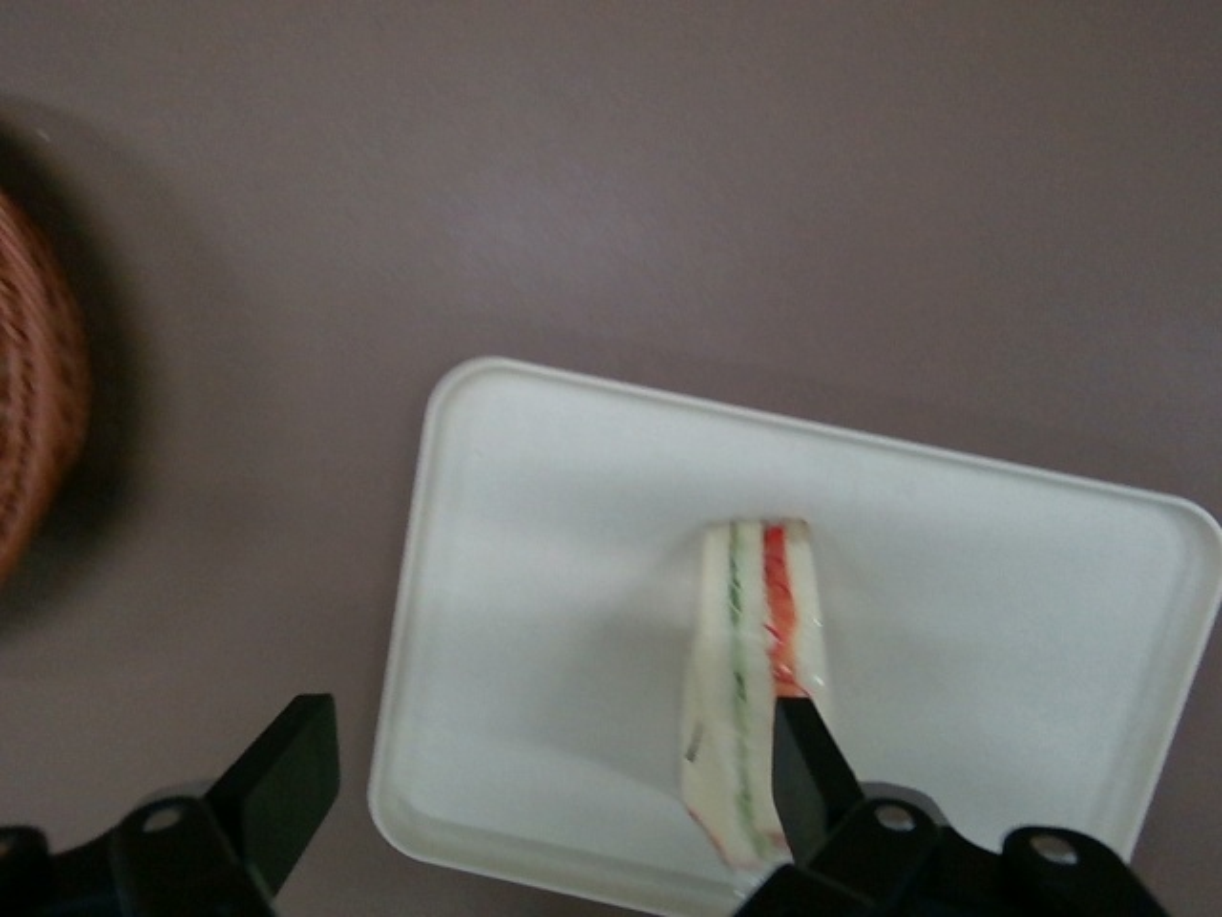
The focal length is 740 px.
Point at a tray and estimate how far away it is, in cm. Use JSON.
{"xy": [554, 553], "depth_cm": 36.6}
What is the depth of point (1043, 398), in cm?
33.7
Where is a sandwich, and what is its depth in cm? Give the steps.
Position in the image: (747, 669)
Edge pixels: (729, 863), (775, 522)
Apparent size = √((775 − 729)² + (863 − 522)²) = 344 px
Actual size ≈ 14.6 cm
Distance = focal length × actual size ÷ apparent size = 740 × 14.6 ÷ 344 = 31.4 cm
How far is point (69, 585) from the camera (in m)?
0.390
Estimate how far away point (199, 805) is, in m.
0.107
